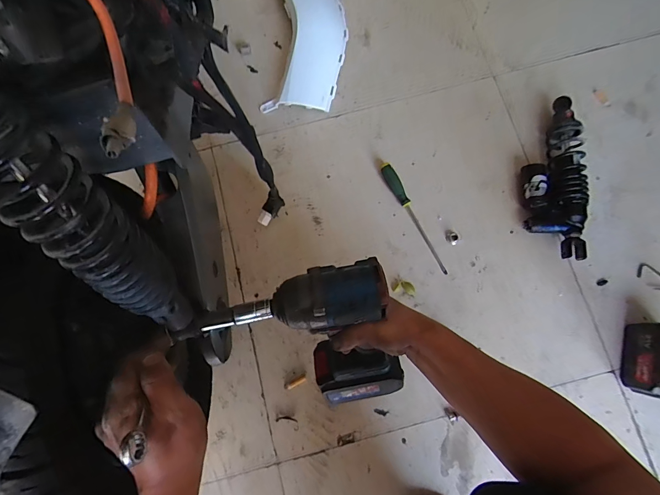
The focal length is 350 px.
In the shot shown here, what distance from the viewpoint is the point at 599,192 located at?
0.64 m

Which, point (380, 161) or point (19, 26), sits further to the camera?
point (380, 161)

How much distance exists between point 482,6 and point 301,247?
0.62 meters

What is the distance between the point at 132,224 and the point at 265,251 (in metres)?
0.40

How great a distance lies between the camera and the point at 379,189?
2.236 feet

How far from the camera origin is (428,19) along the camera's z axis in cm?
75.1

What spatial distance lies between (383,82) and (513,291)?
478 millimetres

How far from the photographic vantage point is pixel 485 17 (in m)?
0.74

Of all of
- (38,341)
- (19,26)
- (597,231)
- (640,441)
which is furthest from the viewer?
(597,231)

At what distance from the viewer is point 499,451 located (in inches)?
15.24

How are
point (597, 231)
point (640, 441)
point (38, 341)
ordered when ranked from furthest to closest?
point (597, 231)
point (640, 441)
point (38, 341)

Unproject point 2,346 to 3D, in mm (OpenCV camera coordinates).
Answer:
(-221, 67, 240)

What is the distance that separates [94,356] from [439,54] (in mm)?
786

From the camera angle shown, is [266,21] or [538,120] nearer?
[538,120]

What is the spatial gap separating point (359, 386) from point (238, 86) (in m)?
0.63

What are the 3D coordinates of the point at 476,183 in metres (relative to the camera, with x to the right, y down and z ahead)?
(0.278, -0.121, 0.675)

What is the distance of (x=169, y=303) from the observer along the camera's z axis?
31.8cm

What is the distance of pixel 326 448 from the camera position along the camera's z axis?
0.60 metres

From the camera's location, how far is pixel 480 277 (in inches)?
25.31

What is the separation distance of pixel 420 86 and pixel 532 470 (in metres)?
0.68

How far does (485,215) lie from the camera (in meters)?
0.66

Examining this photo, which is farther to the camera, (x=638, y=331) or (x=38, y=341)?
(x=638, y=331)

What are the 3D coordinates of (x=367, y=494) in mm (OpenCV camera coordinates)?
(61, 405, 582)
